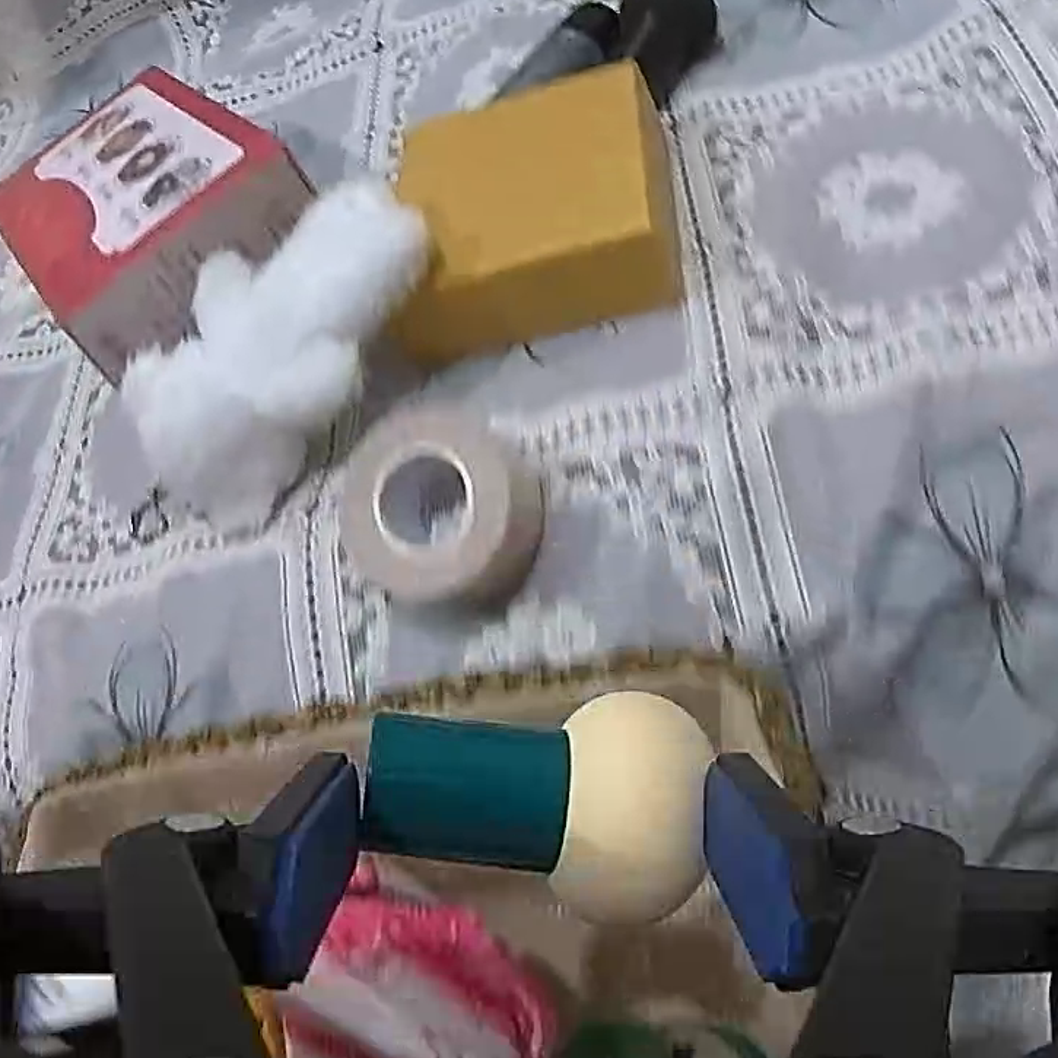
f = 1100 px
Q: Swinging the camera to the right, is the fluffy white cotton wad lost from view earlier or later than the middle of the current shot? Return JSON.
A: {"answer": "earlier"}
Q: Is the fluffy white cotton wad less or more of a hazard to an arm working on the left side of the view than to one on the right? Return JSON.
A: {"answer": "more"}
